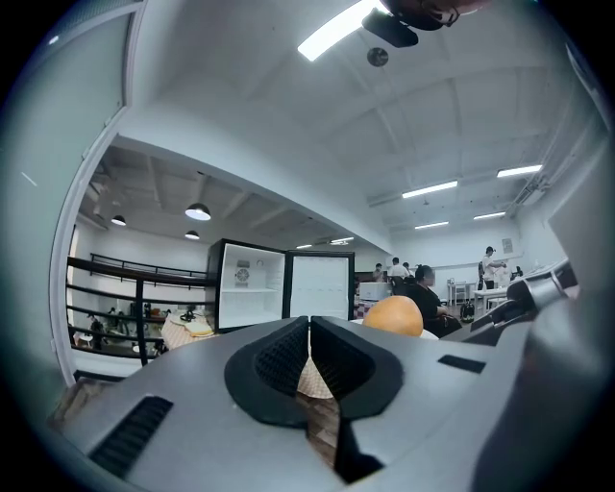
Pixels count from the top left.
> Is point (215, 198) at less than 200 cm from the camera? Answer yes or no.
no
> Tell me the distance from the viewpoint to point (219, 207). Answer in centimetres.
382 cm
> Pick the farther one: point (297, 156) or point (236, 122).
point (297, 156)
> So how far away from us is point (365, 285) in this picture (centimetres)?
212 cm
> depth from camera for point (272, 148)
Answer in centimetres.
200 cm
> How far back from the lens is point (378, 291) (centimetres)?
196 cm
